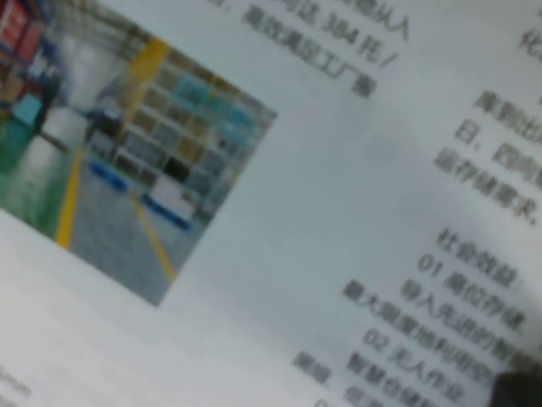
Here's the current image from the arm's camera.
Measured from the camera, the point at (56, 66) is 4.9 inches away.
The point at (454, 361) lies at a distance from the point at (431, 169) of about 1.1 inches.
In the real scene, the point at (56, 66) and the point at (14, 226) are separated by 1.0 inches, point to point.
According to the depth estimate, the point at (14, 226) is 5.2 inches from the camera.
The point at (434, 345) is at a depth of 4.9 inches.
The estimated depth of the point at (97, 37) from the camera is 4.8 inches.
